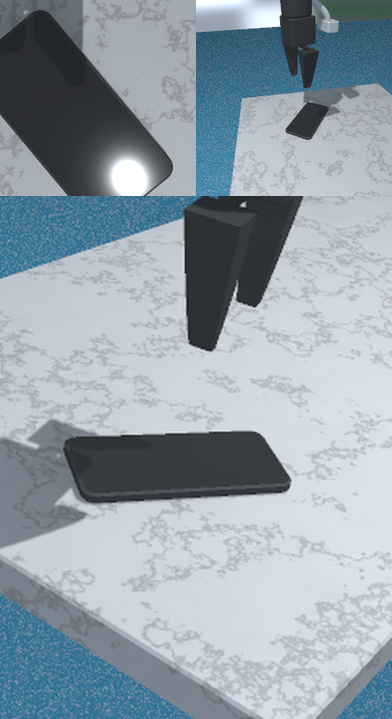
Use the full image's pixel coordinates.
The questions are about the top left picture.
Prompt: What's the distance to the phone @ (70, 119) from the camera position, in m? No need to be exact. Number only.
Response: 0.24

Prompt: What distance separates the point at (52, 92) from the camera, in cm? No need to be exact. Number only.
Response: 23

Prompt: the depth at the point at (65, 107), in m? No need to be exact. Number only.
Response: 0.24

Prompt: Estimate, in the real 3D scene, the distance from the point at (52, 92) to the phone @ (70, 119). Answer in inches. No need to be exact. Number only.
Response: 1

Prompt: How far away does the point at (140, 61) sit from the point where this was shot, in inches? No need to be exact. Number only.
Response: 10

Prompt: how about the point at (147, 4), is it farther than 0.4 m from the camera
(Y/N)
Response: N

